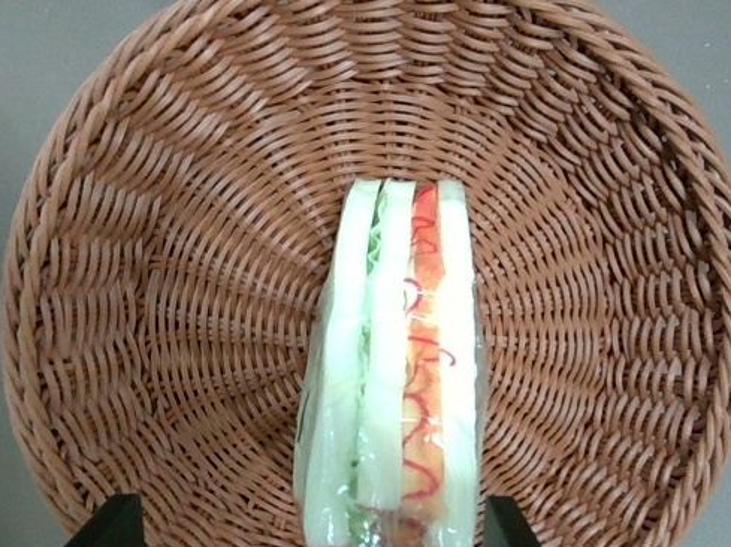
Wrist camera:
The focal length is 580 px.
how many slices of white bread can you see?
three slices
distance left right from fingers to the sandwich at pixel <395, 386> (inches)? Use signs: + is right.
0.9
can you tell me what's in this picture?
a plastic-wrapped sandwich with green and orange fillings sits in a round brown wicker basket, with dark gripper tips at the bottom edge.
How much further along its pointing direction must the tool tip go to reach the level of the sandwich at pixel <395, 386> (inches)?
0.8
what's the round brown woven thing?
it's a wicker basket.
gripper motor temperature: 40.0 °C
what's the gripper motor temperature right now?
40.0 °c
